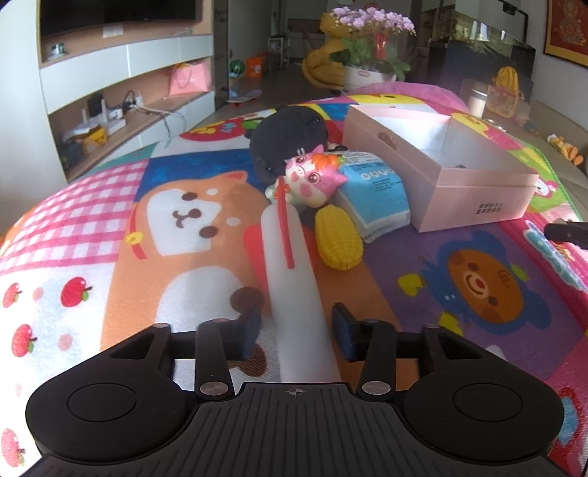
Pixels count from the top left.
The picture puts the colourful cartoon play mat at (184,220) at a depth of 23.7 centimetres.
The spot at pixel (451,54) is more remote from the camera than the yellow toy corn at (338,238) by 135.4 centimetres.
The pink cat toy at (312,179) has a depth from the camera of 21.5 centimetres.
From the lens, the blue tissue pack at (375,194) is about 21.2 centimetres away.
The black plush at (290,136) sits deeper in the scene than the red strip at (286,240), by 9.6 centimetres.
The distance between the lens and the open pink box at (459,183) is 20.8 centimetres.
